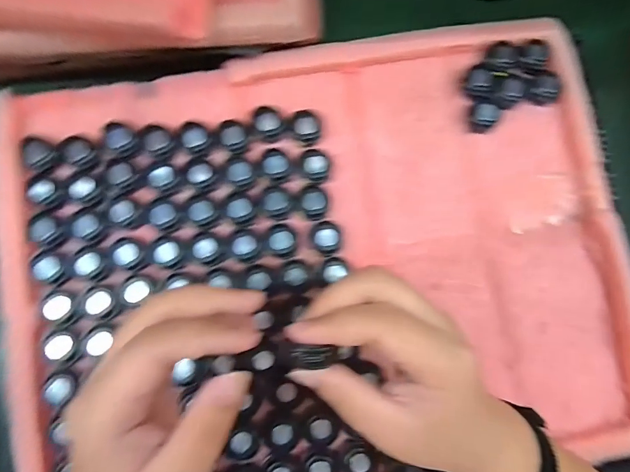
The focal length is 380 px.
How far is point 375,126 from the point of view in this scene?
342 millimetres

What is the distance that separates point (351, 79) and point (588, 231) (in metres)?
0.246

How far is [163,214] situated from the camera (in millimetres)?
311

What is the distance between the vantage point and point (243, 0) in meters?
0.299

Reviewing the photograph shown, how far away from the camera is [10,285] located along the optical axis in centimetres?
29.0

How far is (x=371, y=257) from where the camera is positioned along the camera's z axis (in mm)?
320

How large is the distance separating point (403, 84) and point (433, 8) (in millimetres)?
125

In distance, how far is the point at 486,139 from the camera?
34.2cm

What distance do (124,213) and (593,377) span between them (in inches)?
16.21

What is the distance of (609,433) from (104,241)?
0.444 m

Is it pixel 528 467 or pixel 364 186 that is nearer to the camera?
pixel 528 467

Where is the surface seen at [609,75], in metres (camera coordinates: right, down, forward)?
(0.302, -0.163, 0.405)

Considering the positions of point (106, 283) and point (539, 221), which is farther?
point (539, 221)

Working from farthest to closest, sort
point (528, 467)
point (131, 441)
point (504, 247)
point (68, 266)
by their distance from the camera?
point (504, 247) > point (68, 266) > point (528, 467) > point (131, 441)

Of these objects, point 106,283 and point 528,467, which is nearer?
point 528,467

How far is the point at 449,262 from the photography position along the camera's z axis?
32.9 centimetres

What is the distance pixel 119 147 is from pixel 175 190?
5.6 cm

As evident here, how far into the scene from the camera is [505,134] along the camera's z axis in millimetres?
341

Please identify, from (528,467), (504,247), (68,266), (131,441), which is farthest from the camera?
(504,247)

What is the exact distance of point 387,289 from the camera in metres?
0.184

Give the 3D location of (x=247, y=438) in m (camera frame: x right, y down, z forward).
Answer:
(-0.052, 0.155, 0.285)

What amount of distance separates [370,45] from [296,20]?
0.077 m

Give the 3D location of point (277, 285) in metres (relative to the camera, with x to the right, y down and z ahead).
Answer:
(-0.030, 0.039, 0.301)
